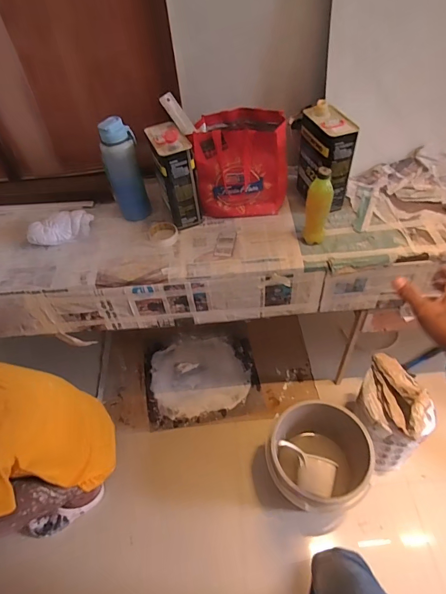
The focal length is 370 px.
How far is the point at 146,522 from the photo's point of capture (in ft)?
4.482

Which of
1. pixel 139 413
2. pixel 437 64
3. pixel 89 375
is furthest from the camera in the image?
pixel 89 375

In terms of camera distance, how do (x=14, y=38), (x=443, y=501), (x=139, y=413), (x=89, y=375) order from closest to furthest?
(x=14, y=38) → (x=443, y=501) → (x=139, y=413) → (x=89, y=375)

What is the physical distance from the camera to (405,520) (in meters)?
1.281

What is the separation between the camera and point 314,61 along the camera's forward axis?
102.4cm

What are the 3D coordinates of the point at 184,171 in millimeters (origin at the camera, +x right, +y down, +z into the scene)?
(-103, -333, 980)

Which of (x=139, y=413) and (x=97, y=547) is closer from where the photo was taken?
(x=97, y=547)

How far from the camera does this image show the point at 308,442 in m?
1.304

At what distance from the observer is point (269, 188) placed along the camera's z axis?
1.081 m

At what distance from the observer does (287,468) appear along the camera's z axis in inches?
50.67

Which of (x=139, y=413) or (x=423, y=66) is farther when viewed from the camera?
(x=139, y=413)

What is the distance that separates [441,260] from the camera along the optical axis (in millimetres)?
1027

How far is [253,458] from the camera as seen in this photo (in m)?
1.428

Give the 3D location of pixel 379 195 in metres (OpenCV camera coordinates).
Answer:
(0.491, -0.320, 1.159)

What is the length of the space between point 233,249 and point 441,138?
2.718 ft

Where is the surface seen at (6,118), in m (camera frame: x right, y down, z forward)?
(-0.683, -0.563, 1.162)

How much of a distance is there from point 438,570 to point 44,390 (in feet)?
4.501

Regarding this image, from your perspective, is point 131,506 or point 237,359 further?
point 237,359

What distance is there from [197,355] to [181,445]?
1.399 ft

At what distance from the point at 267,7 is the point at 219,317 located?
32.90 inches

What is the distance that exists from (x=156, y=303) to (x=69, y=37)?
2.456 ft

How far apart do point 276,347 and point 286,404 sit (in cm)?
28.0

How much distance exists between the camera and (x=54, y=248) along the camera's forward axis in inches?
43.32
